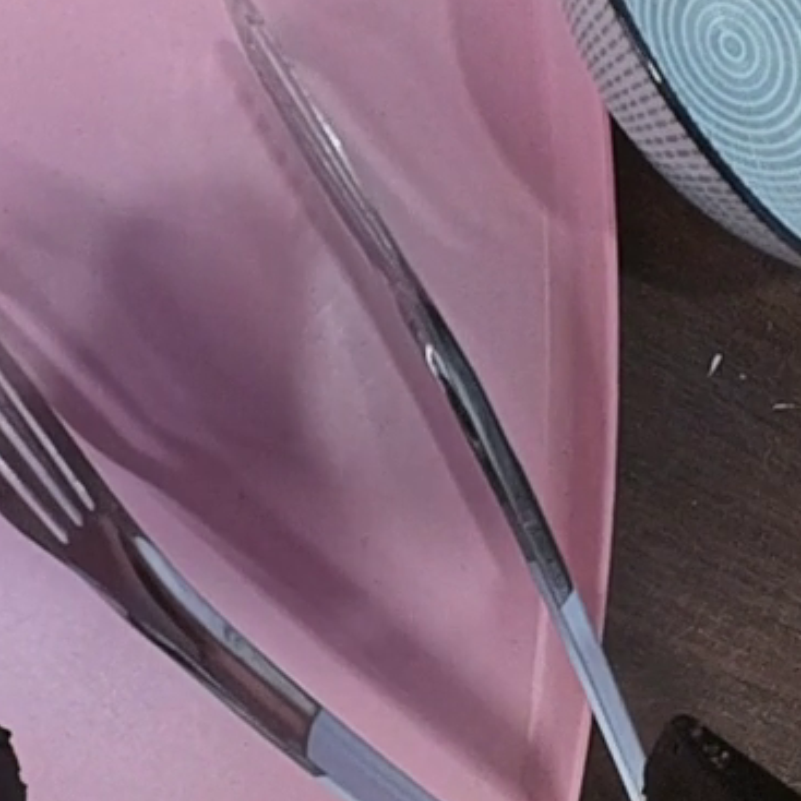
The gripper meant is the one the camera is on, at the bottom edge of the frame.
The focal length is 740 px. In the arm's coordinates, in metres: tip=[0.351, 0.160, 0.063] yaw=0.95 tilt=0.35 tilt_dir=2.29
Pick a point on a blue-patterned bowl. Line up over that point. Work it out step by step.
Blue-patterned bowl: pixel (799, 60)
Spot straight below the gripper: (308, 634)
Gap right in the picture ≈ 0.105 m
Gap up in the picture ≈ 0.117 m
Picture right, in the arm's axes = (cos(yaw), sin(yaw)) = (cos(0.95), sin(0.95)) = (0.582, 0.813)
Picture up, in the arm's axes = (-sin(yaw), cos(yaw)) = (-0.813, 0.582)
Move = gap right × picture right + gap up × picture up = 0.105 × (0.582, 0.813) + 0.117 × (-0.813, 0.582) = (-0.034, 0.153) m
New position = tip + move = (0.351, 0.160) + (-0.034, 0.153) = (0.317, 0.313) m
Length of the move = √((-0.034)² + 0.153²) = 0.157 m
Lined up before moving (within 0.02 m)? 0.157 ≥ 0.02, so no
